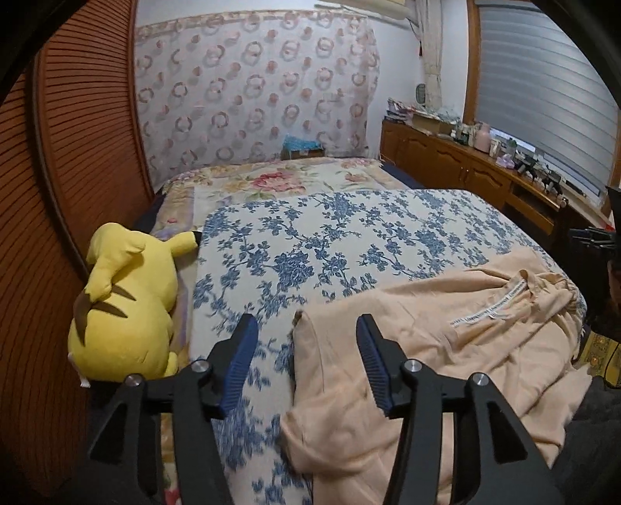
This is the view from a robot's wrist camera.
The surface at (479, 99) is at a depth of 51.9 inches.
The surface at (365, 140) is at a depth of 84.9 inches.
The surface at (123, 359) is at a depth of 11.4 inches.
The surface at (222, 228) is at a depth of 14.2 inches.
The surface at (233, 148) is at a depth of 74.3 inches.
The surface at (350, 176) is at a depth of 50.8 inches.
